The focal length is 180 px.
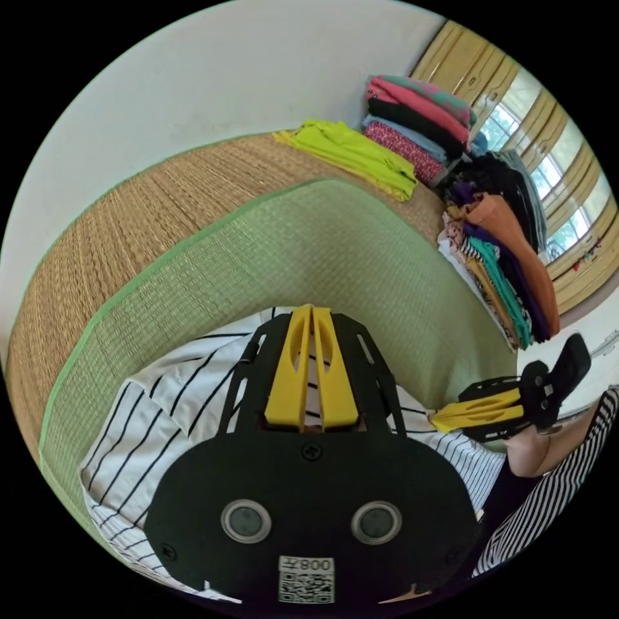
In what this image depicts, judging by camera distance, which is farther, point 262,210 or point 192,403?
point 262,210

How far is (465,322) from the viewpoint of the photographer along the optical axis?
0.224m

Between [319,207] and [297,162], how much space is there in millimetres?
148

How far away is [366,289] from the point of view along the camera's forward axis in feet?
0.603

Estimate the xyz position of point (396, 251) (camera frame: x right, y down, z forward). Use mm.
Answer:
(115, -88, 227)

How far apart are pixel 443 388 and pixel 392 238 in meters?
0.211

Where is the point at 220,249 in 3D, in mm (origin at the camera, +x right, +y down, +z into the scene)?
(-90, -63, 155)

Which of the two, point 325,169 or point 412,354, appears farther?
point 325,169

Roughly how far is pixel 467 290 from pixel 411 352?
21.4 centimetres

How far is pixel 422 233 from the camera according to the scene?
277 millimetres

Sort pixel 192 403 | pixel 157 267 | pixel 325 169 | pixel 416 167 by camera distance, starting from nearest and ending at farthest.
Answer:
pixel 192 403, pixel 157 267, pixel 325 169, pixel 416 167

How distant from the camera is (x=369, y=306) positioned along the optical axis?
17.7cm

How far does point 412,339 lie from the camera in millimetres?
179

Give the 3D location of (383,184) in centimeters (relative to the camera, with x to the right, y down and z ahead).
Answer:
(14.0, -26.3, 29.2)

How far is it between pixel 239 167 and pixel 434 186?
54.7 centimetres

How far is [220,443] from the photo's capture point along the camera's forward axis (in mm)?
46

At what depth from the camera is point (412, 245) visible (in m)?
0.248

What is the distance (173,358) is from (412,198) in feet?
1.662

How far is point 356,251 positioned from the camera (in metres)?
0.201

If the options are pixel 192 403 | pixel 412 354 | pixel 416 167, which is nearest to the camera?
pixel 192 403

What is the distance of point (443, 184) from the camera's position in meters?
0.380

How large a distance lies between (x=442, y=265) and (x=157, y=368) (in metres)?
0.388

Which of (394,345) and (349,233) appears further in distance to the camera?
(349,233)
